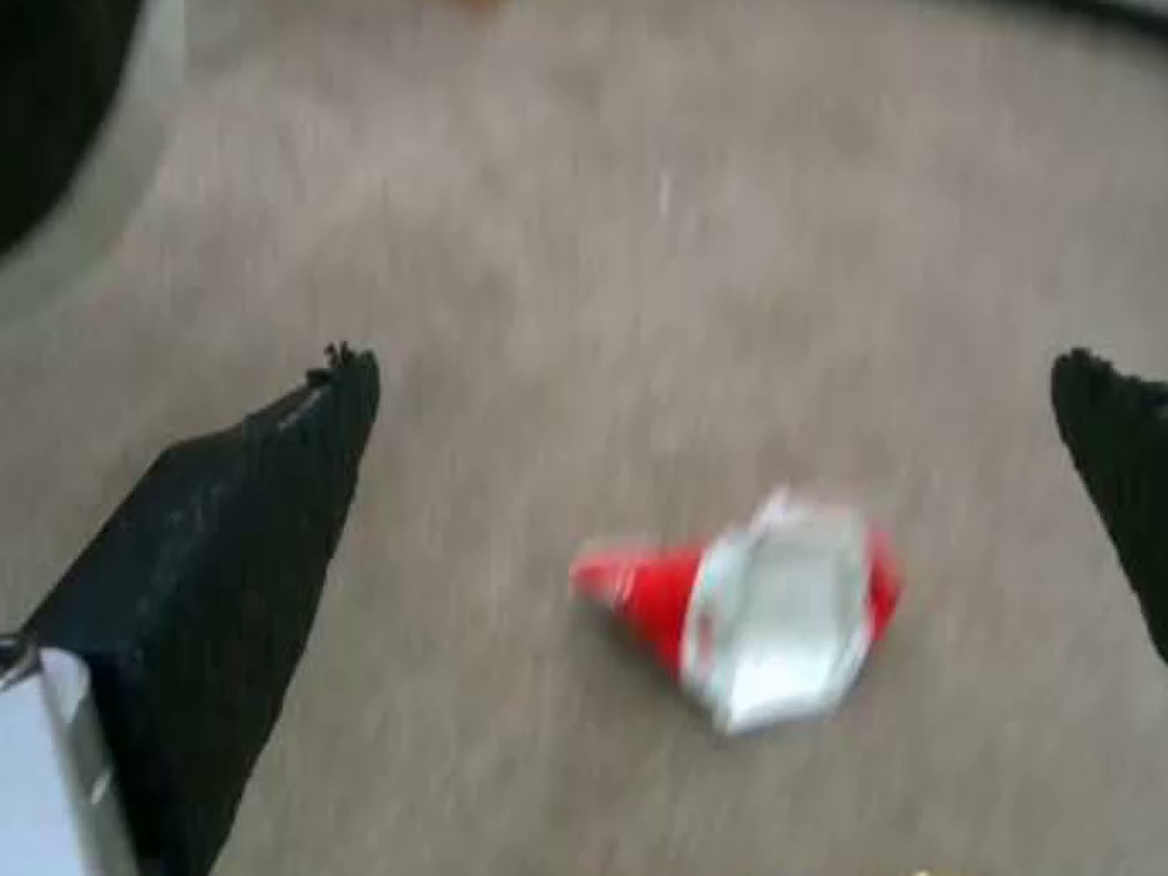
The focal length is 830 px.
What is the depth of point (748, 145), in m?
0.71
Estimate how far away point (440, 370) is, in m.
0.52
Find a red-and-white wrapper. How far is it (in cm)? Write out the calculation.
Pixel: (767, 617)
Opposite edges: (651, 648), (896, 572)
Apparent span = sqrt((896 - 651)^2 + (648 - 572)^2) = 257 px
Actual span ≈ 12.7 cm
Depth = focal length * actual span / apparent span = 830 * 12.7 / 257 = 41.0 cm
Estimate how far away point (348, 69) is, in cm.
73.4
